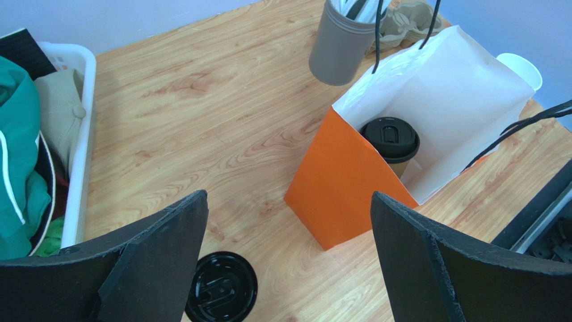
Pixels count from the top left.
Please estimate the fingertips' distance from the coffee cup located at column 390, row 144. [cm]
Answer:
29.9 centimetres
Is the orange bag located at column 336, row 191 on the gripper's right or left side?
Answer:
right
Which side of the fingers is the loose lid located at column 221, row 289 on, and how far over in cm?
Answer:
8.6 centimetres to the left
How much more forward travel do the fingers need to be level with the orange bag located at column 336, row 191 in cm?
Answer:
10.5 centimetres
What distance along the pointing axis separates the jaws from the loose lid located at column 221, row 289 in cm?
Answer:
3.0 centimetres
